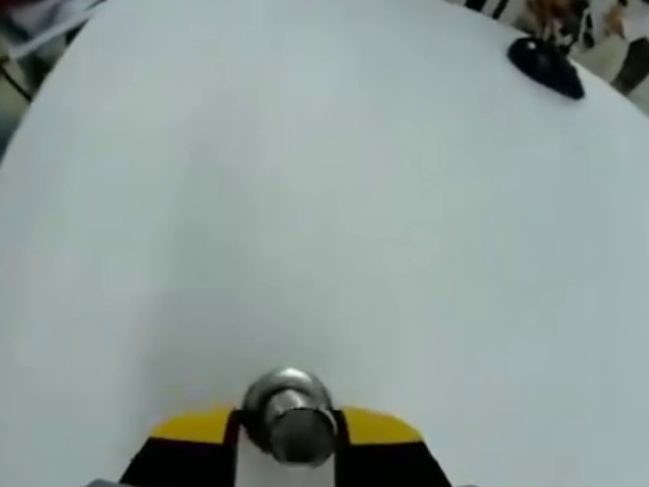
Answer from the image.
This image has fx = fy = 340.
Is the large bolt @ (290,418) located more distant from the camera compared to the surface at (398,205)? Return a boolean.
false
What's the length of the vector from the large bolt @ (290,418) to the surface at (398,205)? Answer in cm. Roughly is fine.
approx. 13 centimetres
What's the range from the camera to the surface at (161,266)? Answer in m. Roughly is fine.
approx. 0.15 metres
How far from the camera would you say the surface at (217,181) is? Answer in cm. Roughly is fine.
approx. 17 centimetres
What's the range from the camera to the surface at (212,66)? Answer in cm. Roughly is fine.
approx. 20 centimetres
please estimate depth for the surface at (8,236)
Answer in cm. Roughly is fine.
approx. 13 centimetres
